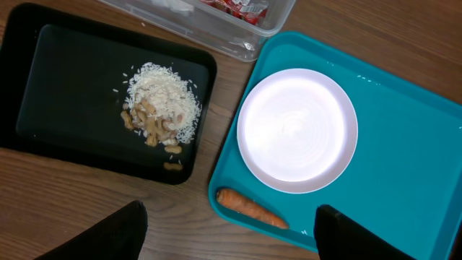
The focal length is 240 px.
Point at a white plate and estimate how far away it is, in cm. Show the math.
Position in the image: (297, 130)
Endpoints: (297, 68), (297, 193)
Size in pixels = 193 - 68 = 125 px
True size ~ 18.8 cm
Depth = focal length * true size / size in pixels = 240 * 18.8 / 125 = 36.1 cm
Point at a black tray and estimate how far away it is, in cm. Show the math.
Position in the image: (43, 79)
Endpoints: (83, 163), (116, 27)
Size in pixels = sqrt((116 - 83)**2 + (163 - 27)**2) = 140 px
True size ~ 20.0 cm
Depth = focal length * true size / size in pixels = 240 * 20.0 / 140 = 34.3 cm
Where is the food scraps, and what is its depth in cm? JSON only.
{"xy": [160, 115], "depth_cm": 33.8}
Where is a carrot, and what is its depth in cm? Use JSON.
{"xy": [251, 208], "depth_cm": 34.4}
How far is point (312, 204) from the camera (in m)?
0.38
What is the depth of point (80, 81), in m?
0.34
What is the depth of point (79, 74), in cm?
33.9
